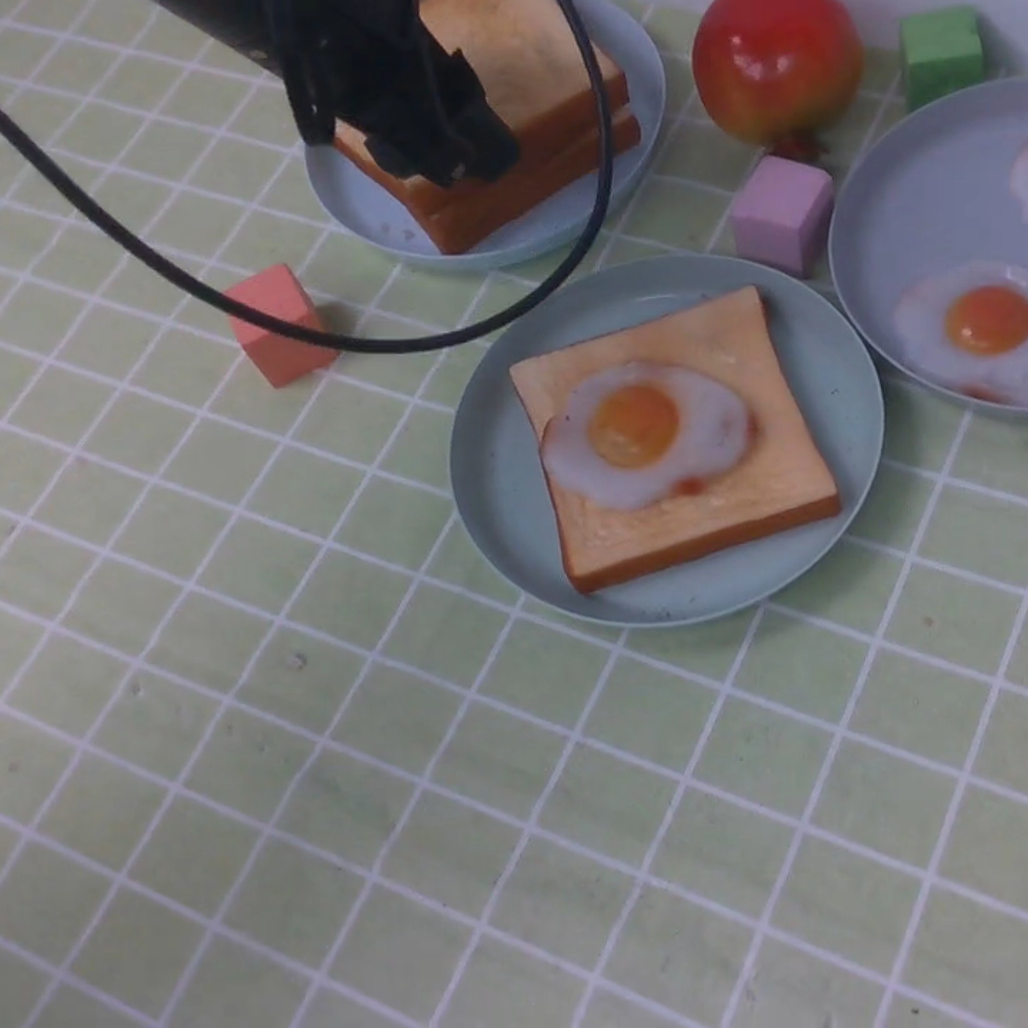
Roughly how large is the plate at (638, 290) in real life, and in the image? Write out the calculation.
Real span ≈ 18.7 cm
Opposite edges: (451, 439), (881, 439)
Apparent span = 881 − 451 = 430 px
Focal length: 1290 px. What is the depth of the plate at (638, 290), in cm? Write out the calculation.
Depth = focal length × real span ÷ apparent span = 1290 × 18.7 ÷ 430 = 56.1 cm
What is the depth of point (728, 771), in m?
0.49
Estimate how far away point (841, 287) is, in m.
0.57
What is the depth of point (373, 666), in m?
0.55
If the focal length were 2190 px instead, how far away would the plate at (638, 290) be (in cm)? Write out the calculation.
Depth = focal length × real span ÷ apparent span = 2190 × 18.7 ÷ 430 = 95.2 cm
